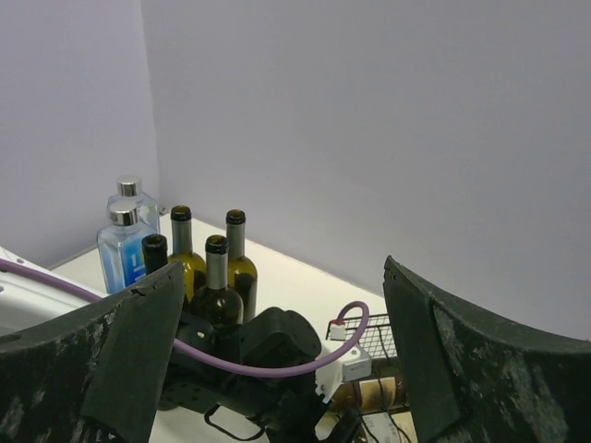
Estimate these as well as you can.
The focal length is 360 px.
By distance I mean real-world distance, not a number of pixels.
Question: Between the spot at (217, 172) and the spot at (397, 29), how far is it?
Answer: 551 mm

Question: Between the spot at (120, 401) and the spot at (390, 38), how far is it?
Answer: 684 mm

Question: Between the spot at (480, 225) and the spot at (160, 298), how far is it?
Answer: 685 mm

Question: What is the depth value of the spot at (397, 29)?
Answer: 620 mm

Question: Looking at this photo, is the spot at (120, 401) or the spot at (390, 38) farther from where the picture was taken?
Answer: the spot at (390, 38)

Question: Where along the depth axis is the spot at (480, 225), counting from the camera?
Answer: 684 mm

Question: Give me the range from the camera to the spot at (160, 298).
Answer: 123 mm

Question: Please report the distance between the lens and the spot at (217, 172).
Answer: 961 mm

